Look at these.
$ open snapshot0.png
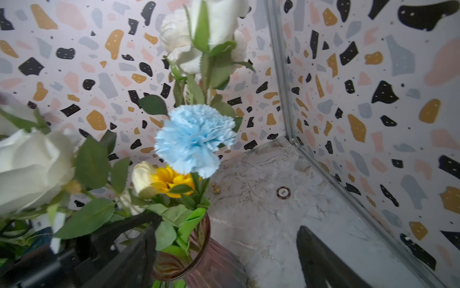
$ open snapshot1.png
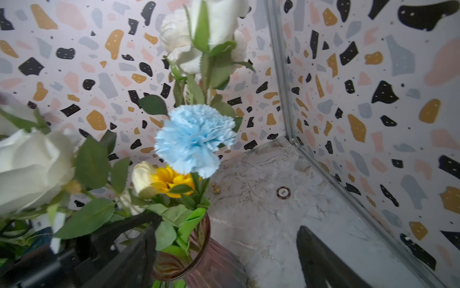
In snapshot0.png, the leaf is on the left.
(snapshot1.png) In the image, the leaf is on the left.
